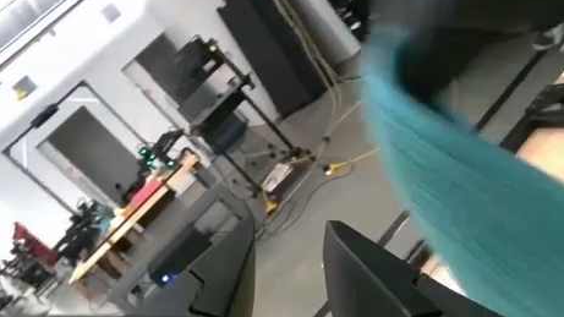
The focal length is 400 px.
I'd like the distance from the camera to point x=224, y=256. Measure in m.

0.078

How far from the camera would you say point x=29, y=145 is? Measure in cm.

345.9

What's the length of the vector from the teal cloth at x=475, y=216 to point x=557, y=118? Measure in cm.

60.2

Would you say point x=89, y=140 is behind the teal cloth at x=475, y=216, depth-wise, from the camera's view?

Yes

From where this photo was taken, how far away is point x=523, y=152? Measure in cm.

61.0

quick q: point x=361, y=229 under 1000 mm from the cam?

No

